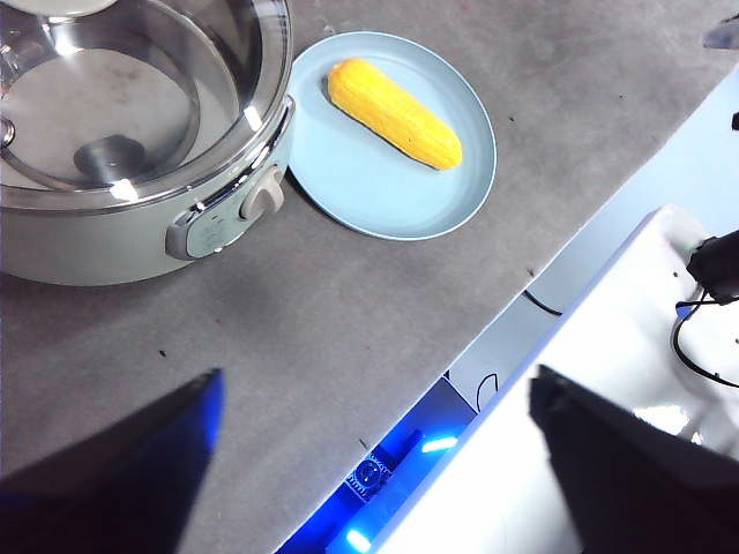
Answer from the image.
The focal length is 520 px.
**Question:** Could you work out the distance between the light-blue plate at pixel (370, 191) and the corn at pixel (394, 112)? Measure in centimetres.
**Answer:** 7.0 cm

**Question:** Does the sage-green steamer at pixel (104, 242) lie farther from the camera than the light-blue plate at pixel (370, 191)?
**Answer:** no

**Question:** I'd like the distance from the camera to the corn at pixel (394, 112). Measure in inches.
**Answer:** 17.7 in

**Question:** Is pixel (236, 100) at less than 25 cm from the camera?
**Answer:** no

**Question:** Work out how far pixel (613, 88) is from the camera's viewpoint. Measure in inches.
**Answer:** 23.0 in

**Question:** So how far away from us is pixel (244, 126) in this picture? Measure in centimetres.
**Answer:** 30.0 cm

